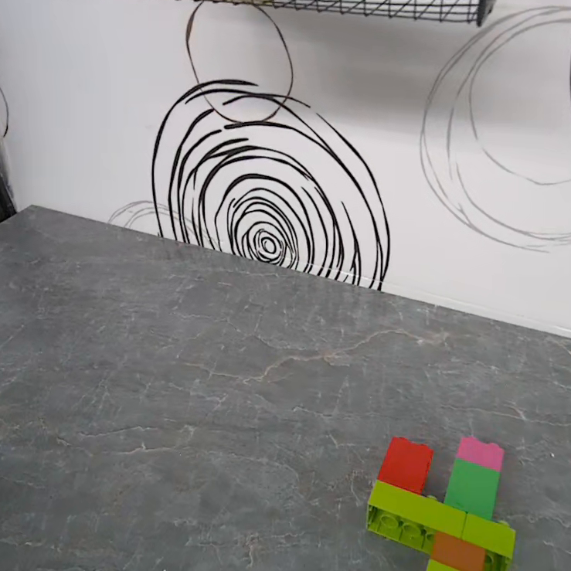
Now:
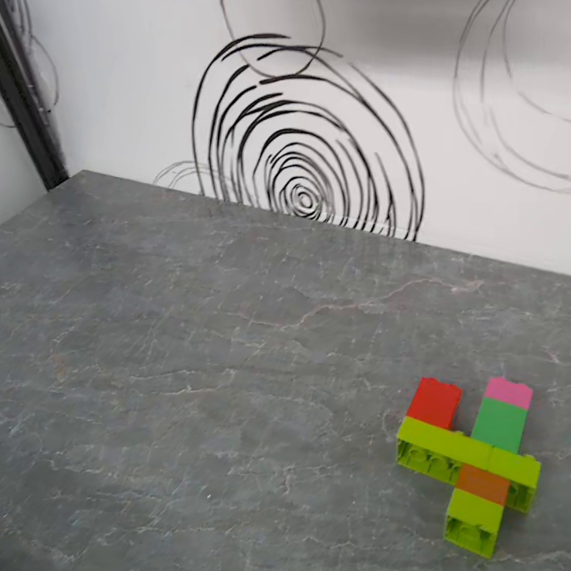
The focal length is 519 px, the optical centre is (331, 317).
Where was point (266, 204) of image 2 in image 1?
[227, 248]
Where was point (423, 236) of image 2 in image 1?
[388, 286]
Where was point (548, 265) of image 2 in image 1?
[512, 318]
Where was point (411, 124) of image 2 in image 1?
[378, 176]
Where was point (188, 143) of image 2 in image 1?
[147, 183]
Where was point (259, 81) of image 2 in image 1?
[223, 125]
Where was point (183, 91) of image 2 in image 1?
[143, 131]
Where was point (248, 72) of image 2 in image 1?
[212, 116]
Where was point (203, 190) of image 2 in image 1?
[162, 231]
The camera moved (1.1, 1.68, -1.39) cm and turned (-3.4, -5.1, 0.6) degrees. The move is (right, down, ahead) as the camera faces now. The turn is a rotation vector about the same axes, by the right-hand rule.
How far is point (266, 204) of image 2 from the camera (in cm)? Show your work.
In image 1: (227, 248)
Lens distortion: small, but non-square pixels can throw off triangulation
Estimated depth ~ 66.8 cm
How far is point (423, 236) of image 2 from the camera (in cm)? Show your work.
In image 1: (388, 286)
Lens distortion: small, but non-square pixels can throw off triangulation
Estimated depth ~ 58.8 cm
